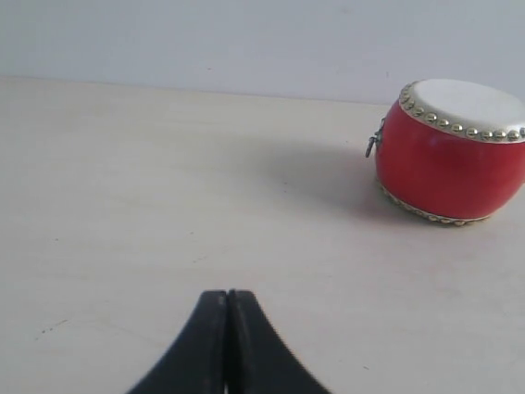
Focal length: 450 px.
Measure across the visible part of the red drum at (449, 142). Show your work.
Real size ~ 14.1 cm
Edges: (434, 221), (462, 82)
Size in the image = sqrt((462 - 434)**2 + (221 - 82)**2) = 142 px
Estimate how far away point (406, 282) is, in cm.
38.0
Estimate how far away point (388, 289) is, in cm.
37.2
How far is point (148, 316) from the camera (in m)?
0.34
